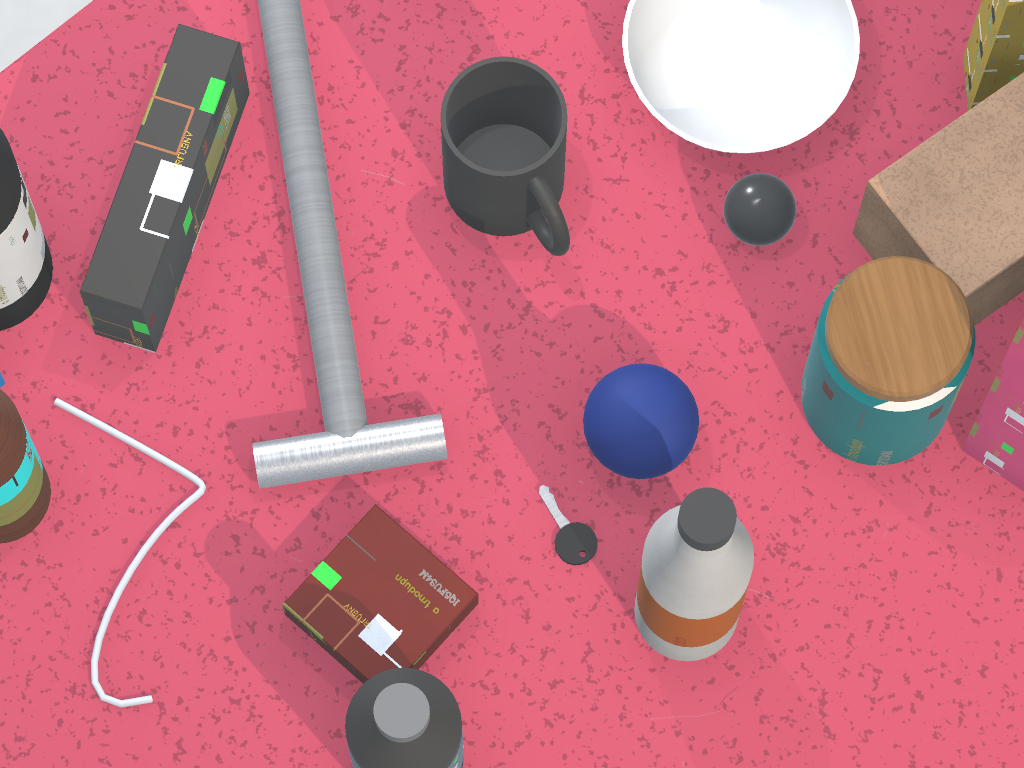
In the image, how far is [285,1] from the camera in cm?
223.8

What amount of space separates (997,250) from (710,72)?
230 mm

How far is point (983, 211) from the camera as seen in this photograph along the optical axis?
2126 millimetres

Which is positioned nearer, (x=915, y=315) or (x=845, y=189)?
(x=915, y=315)

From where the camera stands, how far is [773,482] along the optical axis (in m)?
2.19

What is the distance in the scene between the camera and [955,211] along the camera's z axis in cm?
212.6

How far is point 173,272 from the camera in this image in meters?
2.18

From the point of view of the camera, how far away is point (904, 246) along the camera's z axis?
2.15 m

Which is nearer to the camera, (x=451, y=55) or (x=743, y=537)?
(x=743, y=537)

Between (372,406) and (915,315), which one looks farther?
(372,406)

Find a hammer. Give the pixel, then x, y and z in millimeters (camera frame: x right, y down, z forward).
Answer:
[324,291], at (-109, -54, 2189)

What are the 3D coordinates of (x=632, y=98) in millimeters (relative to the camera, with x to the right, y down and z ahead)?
(72, -171, 2248)

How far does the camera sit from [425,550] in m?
2.15

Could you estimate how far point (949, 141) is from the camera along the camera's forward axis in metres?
2.14

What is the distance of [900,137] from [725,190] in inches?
4.33

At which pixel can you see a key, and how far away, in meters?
[570, 534], 2.172 meters

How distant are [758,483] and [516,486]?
0.461 ft

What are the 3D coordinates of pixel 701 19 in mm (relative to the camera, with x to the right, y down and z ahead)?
(114, -219, 2257)

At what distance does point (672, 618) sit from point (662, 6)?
15.79 inches
